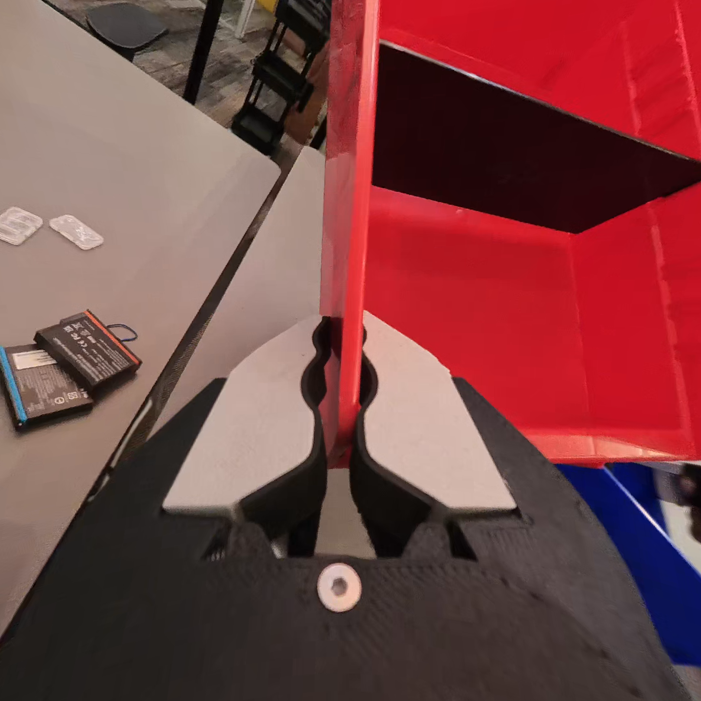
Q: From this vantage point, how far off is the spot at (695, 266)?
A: 18.7 centimeters
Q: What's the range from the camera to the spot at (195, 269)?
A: 35.8 centimeters
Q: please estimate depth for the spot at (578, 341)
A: 23.5 centimeters
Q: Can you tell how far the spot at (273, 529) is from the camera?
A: 7.1 centimeters
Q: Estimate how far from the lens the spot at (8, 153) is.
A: 30.6 centimeters
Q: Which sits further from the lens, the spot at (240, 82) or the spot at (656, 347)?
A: the spot at (240, 82)
